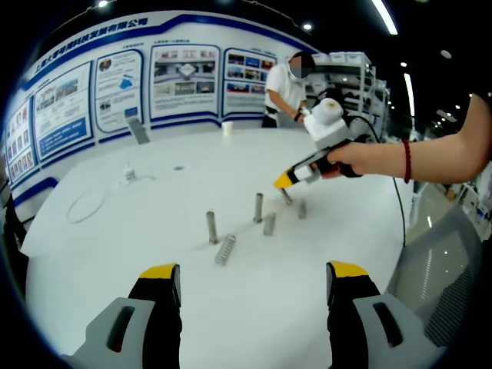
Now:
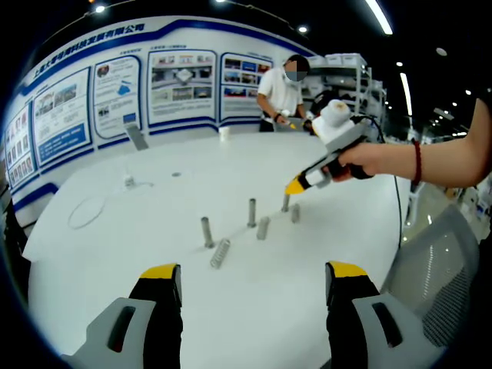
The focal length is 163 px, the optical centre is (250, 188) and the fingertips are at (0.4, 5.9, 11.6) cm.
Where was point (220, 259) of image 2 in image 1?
[226, 255]
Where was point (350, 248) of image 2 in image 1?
[356, 246]
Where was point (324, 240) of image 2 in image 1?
[331, 237]
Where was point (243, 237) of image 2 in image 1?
[249, 232]
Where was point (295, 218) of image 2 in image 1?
[302, 214]
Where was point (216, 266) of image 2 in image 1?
[221, 262]
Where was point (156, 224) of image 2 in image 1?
[158, 218]
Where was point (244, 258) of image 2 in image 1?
[251, 255]
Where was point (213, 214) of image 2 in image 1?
[218, 209]
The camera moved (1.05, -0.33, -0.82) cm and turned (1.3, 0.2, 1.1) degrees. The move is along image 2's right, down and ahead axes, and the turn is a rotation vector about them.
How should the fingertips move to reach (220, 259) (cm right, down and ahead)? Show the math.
Match in image 1: (226, 255)
Lens distortion: small
With the camera's turn undone = (226, 255) rotated by (-1.3, -0.2, -1.1) degrees = (227, 260)
Parallax in x = 227 - 220 = 7 px, too small to triangulate
Depth ≈ 23.3 cm
Right of the camera ≈ -4.6 cm
Down from the camera ≈ 11.0 cm
From the fingertips = (right, down, depth) - fingertips = (-4.6, 11.0, 23.3) - (0.4, 5.9, 11.6) = (-5.0, 5.1, 11.7) cm
Between the fingers? no
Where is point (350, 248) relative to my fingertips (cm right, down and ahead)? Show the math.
Match in image 1: (356, 246)
Lens distortion: too large to triangulate
Depth ≈ 24.6 cm
Right of the camera ≈ 18.7 cm
Down from the camera ≈ 11.1 cm
From the fingertips = (right, down, depth) - fingertips = (18.7, 11.1, 24.6) - (0.4, 5.9, 11.6) = (18.3, 5.2, 13.0) cm
Between the fingers? no
